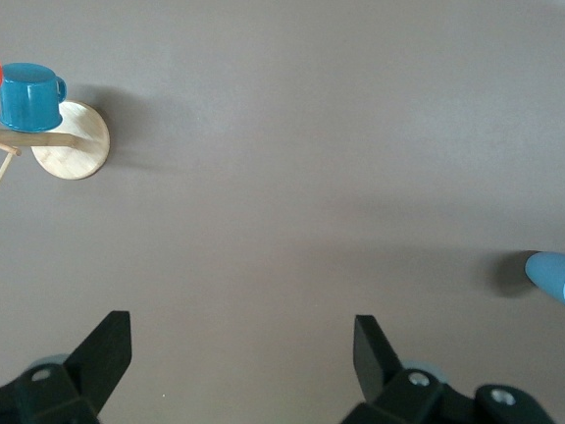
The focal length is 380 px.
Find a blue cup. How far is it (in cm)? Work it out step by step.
Location: (33, 92)
Edges: (32, 132), (34, 64)
Size in the image = √((34 − 32)² + (132 − 64)²) = 68 px
Real size ≈ 8.8 cm
Distance from the camera = focal length × real size / size in the image = 380 × 8.8 / 68 = 49.2 cm
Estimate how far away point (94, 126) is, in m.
0.626
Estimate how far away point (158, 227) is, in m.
0.655
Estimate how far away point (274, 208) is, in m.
0.646
